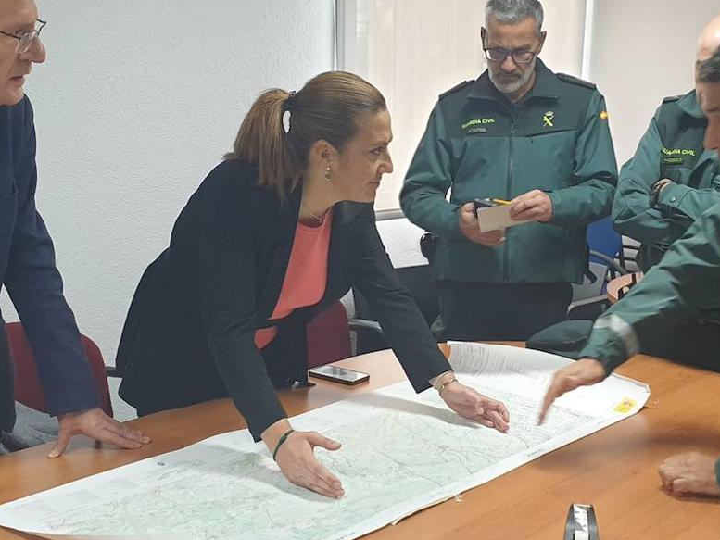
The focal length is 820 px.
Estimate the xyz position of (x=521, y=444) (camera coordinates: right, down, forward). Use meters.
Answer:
(0.32, 0.34, 1.61)

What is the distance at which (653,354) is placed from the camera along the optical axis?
2285 mm

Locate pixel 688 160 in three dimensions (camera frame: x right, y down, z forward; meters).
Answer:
(1.02, -0.34, 2.56)

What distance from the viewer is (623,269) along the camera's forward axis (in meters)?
4.81

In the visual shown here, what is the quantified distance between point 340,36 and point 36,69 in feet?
4.89

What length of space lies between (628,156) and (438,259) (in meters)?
3.17

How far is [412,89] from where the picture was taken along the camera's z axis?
426cm

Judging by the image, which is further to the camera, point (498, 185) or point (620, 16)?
point (620, 16)

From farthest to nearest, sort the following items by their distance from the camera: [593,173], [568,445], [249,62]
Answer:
1. [249,62]
2. [593,173]
3. [568,445]

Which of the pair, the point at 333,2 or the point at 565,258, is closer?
the point at 565,258

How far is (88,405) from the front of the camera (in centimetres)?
159

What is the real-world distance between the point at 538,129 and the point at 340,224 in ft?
3.45

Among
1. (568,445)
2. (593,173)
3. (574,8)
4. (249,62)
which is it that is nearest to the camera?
(568,445)

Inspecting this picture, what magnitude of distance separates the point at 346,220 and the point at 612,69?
4.07 metres

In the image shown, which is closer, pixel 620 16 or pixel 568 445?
pixel 568 445

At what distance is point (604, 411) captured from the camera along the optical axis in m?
1.80

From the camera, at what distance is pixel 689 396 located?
190cm

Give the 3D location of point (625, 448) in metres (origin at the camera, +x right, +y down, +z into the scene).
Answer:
(0.52, 0.35, 1.61)

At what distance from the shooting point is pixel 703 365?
2.31 metres

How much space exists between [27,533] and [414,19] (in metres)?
3.44

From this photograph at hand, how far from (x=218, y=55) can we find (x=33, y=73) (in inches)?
31.3

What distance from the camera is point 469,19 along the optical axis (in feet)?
14.6

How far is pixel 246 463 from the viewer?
58.7 inches
